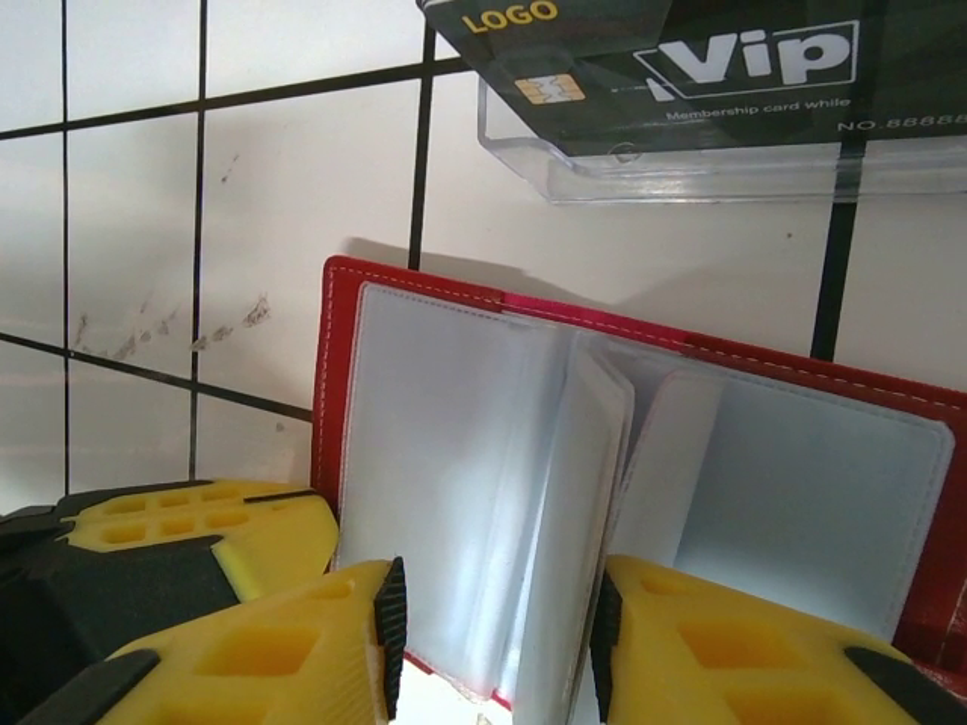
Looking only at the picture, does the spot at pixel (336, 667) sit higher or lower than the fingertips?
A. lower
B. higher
A. lower

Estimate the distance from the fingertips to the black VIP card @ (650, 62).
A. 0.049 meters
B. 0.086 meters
B. 0.086 meters

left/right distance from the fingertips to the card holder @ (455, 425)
0.009 meters to the left

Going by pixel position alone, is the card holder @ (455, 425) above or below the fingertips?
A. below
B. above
B. above

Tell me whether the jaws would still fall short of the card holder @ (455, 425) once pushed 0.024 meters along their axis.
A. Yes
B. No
A. Yes

